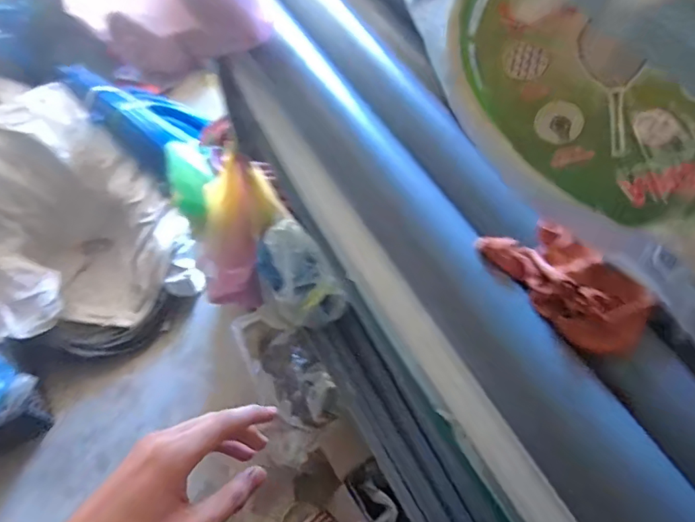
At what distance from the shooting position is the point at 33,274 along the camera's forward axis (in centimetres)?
162.6

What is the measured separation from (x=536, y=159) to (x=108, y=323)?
61.88 inches

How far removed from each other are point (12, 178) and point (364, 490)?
1403mm

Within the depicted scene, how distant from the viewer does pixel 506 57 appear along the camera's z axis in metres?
0.386

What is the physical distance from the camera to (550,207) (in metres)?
0.380

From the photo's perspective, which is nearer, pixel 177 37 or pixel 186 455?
pixel 186 455

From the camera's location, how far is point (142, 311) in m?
1.644

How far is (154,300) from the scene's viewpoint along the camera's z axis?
1646 mm

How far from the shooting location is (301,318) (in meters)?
0.976

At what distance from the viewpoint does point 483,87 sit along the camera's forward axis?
390mm

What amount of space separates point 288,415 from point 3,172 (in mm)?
1156

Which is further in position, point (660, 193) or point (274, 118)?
point (274, 118)

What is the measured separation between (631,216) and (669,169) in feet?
0.131

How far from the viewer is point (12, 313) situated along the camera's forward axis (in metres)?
1.491

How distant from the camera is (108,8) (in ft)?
2.210

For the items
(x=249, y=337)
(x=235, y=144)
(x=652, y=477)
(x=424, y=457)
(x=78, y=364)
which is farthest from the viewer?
(x=78, y=364)

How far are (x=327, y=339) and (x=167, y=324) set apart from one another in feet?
2.371

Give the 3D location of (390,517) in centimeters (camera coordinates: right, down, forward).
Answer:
(9.7, 57.7, 113.0)

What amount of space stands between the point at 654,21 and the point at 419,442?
3.385 ft

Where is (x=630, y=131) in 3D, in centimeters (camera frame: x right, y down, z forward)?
(20.3, -9.3, 35.7)

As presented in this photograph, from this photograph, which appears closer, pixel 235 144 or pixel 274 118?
pixel 274 118

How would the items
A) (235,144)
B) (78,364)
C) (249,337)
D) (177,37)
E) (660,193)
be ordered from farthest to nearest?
1. (78,364)
2. (249,337)
3. (235,144)
4. (177,37)
5. (660,193)

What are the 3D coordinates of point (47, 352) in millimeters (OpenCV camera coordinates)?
(-941, 287, 1555)
